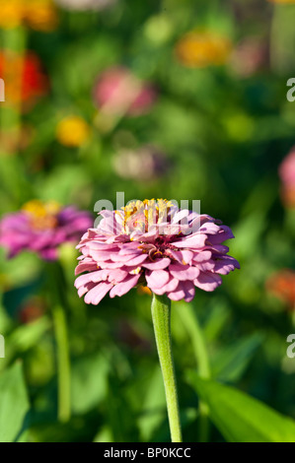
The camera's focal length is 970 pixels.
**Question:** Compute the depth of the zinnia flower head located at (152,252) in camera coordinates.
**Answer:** 417 mm

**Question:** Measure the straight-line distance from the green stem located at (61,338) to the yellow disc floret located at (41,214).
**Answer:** 76 mm

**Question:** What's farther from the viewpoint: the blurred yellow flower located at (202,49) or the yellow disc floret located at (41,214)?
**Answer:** the blurred yellow flower

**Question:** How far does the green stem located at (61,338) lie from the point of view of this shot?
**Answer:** 578 mm

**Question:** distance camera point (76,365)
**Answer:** 616 mm

